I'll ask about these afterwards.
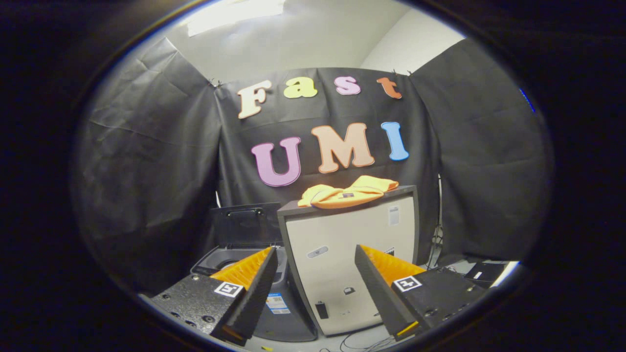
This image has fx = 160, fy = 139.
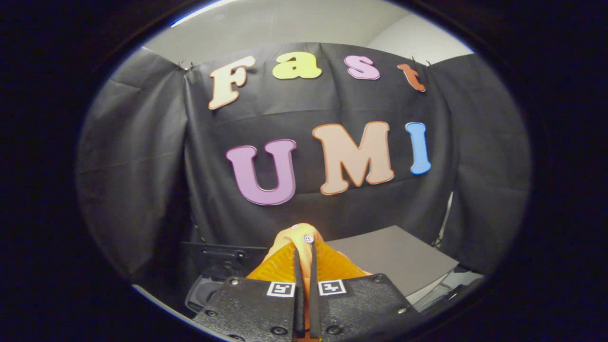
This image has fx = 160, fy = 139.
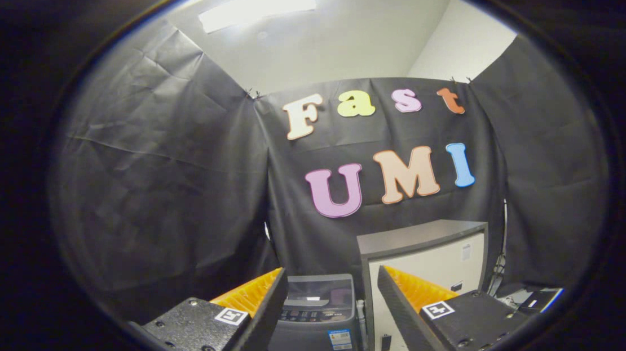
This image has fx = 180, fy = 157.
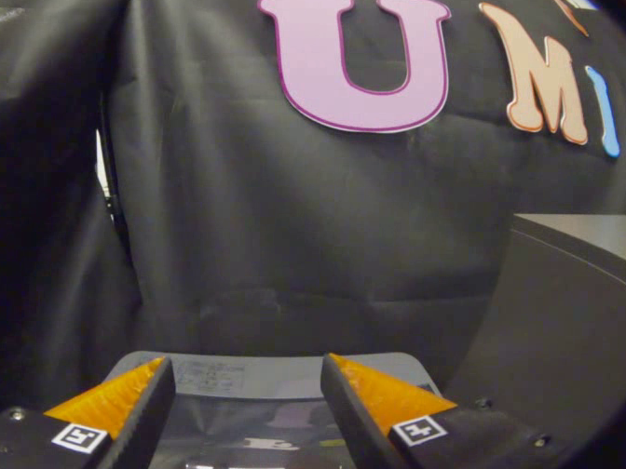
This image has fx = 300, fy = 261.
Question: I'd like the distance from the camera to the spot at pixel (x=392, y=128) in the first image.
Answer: Roughly 88.2 centimetres from the viewpoint.

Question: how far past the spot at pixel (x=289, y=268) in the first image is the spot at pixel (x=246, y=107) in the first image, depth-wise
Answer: The spot at pixel (x=246, y=107) in the first image is 42.8 centimetres farther back.

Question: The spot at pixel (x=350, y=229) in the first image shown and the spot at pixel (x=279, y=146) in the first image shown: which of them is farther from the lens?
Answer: That would be the spot at pixel (x=279, y=146) in the first image shown.

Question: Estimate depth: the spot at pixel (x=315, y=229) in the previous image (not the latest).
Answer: Somewhere near 93.6 centimetres.

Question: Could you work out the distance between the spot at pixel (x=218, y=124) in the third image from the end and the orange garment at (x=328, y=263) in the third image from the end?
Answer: Estimated: 72.3 centimetres.

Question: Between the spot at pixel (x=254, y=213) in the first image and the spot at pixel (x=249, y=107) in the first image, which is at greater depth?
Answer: The farther one is the spot at pixel (x=249, y=107) in the first image.

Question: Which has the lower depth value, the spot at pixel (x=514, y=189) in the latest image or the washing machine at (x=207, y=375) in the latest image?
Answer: The washing machine at (x=207, y=375) in the latest image, by the look of it.

